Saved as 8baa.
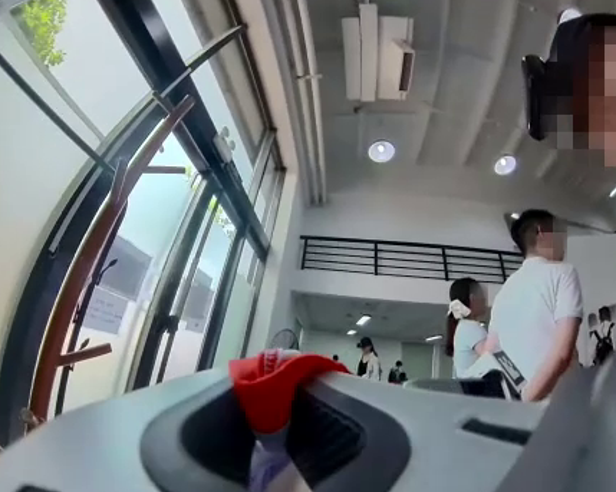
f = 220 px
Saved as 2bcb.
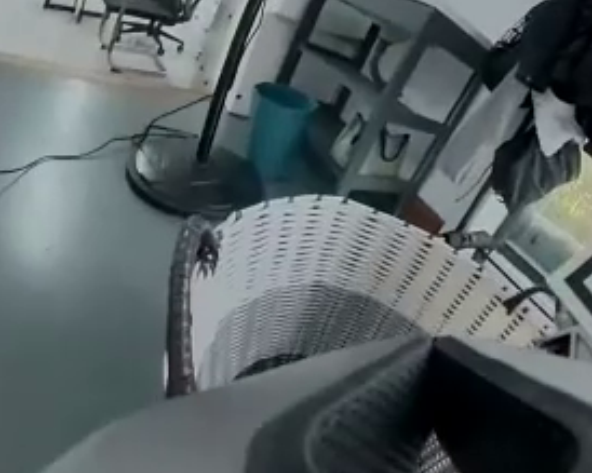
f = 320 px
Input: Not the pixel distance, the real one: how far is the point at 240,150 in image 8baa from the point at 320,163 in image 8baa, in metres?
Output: 2.22 m.
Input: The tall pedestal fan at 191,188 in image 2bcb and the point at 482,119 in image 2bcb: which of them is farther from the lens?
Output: The tall pedestal fan at 191,188 in image 2bcb.
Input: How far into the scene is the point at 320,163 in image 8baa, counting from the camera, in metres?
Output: 4.57 m.
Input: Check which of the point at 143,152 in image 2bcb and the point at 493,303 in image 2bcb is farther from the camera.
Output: The point at 143,152 in image 2bcb.
